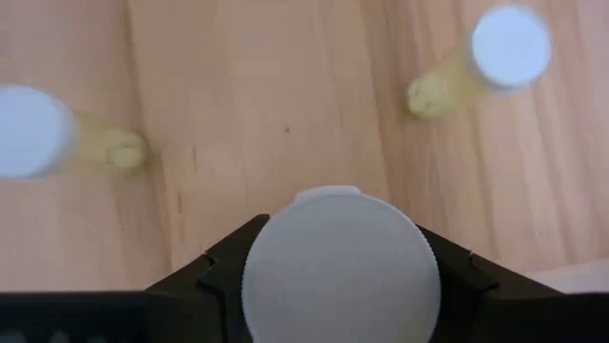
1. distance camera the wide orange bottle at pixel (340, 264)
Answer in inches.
2.9 inches or so.
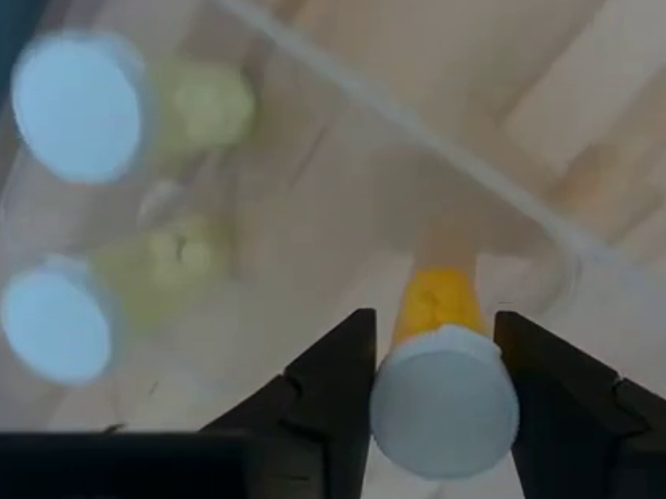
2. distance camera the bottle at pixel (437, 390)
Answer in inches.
3.2 inches or so.
